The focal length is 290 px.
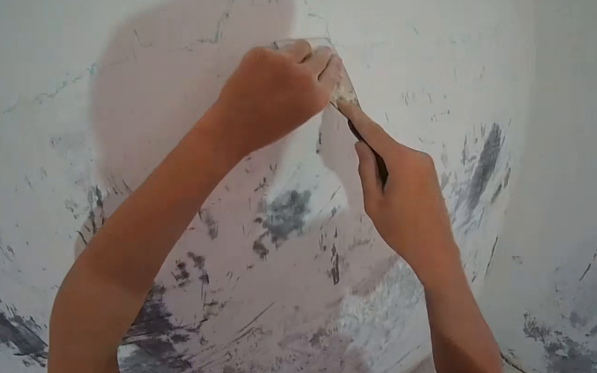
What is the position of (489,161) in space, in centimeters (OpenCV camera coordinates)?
(51.2, -6.4, 64.3)

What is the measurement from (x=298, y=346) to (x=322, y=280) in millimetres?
196

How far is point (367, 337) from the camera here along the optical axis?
0.68m

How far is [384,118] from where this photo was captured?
1.334 feet

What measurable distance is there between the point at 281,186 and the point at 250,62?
0.19 meters

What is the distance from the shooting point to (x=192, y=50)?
254mm

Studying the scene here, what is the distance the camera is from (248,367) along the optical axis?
0.50 meters

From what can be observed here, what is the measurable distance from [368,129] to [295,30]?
0.493 ft

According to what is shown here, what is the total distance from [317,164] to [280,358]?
0.44 meters

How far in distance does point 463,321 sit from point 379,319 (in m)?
0.50

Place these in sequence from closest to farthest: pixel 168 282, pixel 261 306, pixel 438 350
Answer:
1. pixel 438 350
2. pixel 168 282
3. pixel 261 306

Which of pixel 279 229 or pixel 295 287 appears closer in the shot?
pixel 279 229

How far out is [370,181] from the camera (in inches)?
9.53

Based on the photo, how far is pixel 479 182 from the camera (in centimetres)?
65.1

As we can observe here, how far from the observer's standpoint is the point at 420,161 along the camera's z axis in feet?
0.72

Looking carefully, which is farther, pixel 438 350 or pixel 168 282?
pixel 168 282

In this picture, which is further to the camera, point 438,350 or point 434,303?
point 438,350

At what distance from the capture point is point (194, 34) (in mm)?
250

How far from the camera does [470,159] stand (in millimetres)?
584

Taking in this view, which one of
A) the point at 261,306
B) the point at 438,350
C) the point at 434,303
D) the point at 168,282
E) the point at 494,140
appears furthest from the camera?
the point at 494,140

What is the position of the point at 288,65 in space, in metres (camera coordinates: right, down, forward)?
(-0.009, -0.095, 0.212)

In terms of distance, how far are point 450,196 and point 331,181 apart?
0.35m

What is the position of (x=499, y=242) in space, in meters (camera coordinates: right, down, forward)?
(0.824, 0.244, 0.951)
